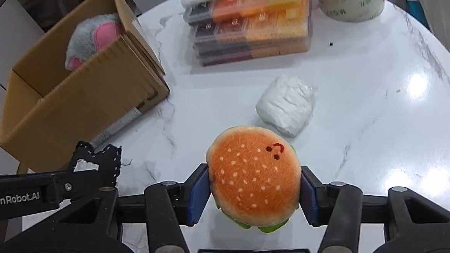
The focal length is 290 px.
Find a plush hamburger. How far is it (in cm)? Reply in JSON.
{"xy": [253, 167], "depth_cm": 12.5}
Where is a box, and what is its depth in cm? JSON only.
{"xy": [54, 107], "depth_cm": 23.1}
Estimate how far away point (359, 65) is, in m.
0.27
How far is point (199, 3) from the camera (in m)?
0.30
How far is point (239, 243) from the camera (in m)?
0.21
